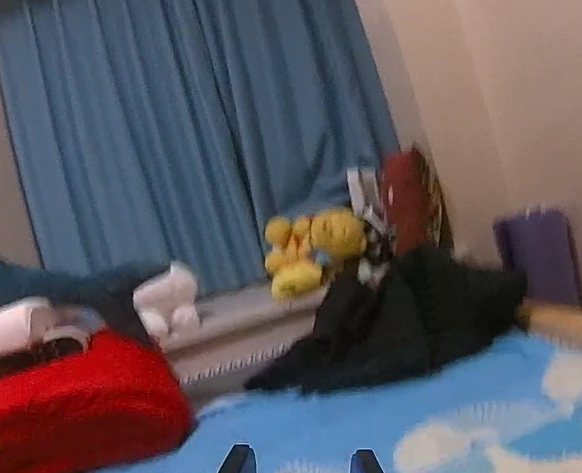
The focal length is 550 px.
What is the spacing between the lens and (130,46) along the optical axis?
7.587ft

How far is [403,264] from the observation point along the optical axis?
51.83 inches

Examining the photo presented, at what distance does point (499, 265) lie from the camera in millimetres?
1733

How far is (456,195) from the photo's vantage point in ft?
5.885

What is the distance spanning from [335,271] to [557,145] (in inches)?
32.62

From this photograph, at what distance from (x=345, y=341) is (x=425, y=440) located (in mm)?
468

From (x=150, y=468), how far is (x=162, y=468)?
1.22 inches

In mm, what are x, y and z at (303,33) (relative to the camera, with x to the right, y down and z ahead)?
(52, -946, 2451)

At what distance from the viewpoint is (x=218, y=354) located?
1.685 meters

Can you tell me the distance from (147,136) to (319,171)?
77.8cm

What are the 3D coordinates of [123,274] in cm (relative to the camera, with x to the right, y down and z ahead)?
(-40.4, 8.2, 129.5)

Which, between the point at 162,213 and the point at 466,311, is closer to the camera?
the point at 466,311

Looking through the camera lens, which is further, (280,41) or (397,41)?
(280,41)

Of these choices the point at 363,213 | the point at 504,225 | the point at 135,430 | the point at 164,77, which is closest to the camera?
the point at 135,430

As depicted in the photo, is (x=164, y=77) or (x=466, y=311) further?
(x=164, y=77)

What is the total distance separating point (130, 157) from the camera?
91.12 inches

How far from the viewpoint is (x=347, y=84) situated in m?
2.470

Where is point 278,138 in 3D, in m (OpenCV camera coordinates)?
(-0.057, -0.442, 2.462)

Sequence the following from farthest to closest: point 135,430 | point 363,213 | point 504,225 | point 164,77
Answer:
point 164,77, point 363,213, point 504,225, point 135,430

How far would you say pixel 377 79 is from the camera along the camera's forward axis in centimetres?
247.6

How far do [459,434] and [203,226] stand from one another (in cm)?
170.0

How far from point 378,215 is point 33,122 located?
5.008ft

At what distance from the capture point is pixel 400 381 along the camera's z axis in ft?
3.859
